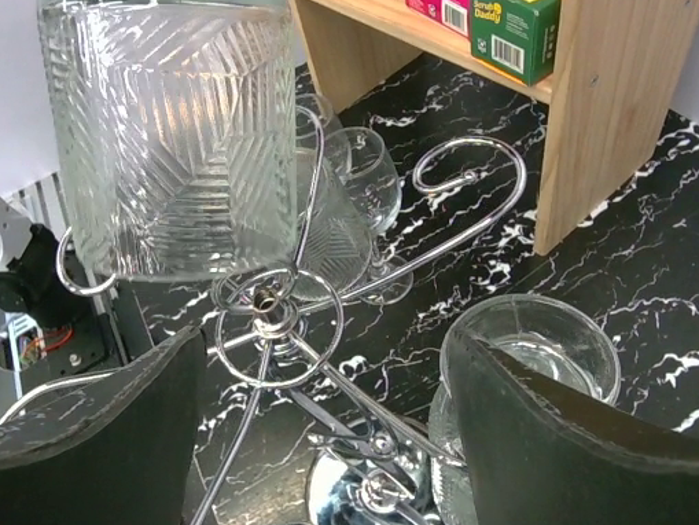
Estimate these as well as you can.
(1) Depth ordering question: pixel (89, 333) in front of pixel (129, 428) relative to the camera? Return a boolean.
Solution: false
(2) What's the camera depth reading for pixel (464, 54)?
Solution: ~48.9cm
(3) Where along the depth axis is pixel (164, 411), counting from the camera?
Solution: ~10.9cm
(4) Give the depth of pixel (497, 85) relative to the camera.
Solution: ~78.3cm
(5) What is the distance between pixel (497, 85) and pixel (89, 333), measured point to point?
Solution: ~64.7cm
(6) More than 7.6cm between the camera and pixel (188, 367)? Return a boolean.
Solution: true
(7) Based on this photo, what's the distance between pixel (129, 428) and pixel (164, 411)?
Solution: ~1.8cm
